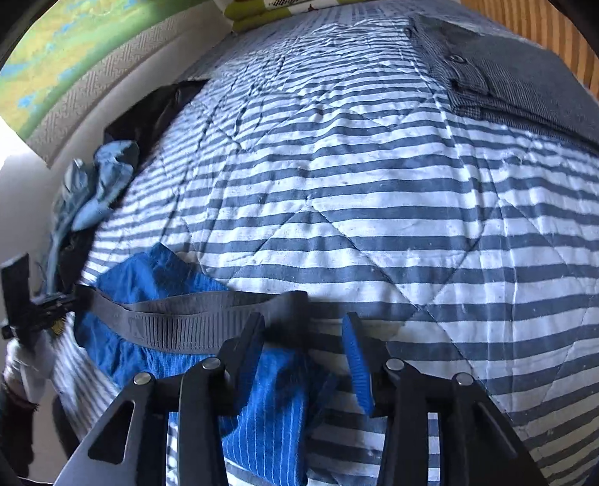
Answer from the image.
what depth is the spot at pixel [410, 240] at
[inches] Roughly is fine. Reply in plain English. That's 5 in.
i need the depth for the spot at pixel [445, 283]
[inches] Roughly is fine. Reply in plain English. That's 4 in.
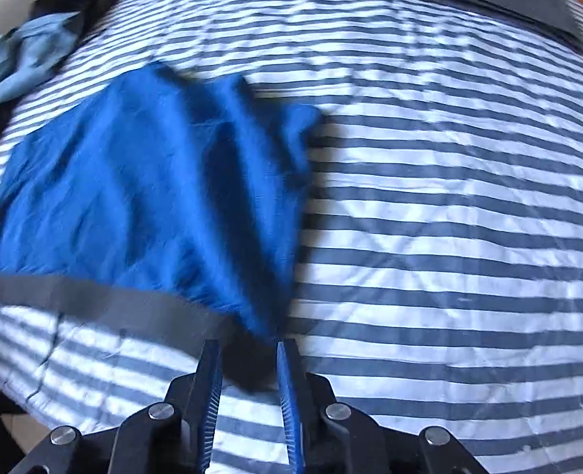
what depth is the spot at pixel [341, 100] at
[inches] Roughly is fine. Reply in plain English. That's 9 in.
i need the depth for the spot at pixel [78, 347]
[inches] Roughly is fine. Reply in plain English. That's 8 in.
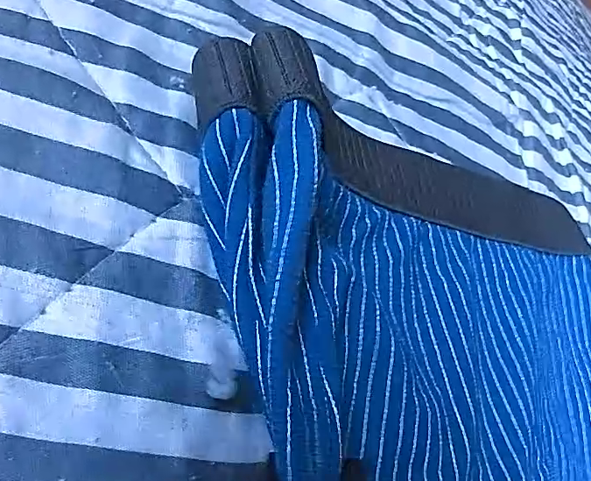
what depth is the spot at pixel [207, 31] at
[inches] Roughly is fine. Reply in plain English. That's 7 in.
i need the depth for the spot at pixel [160, 117]
[inches] Roughly is fine. Reply in plain English. That's 6 in.
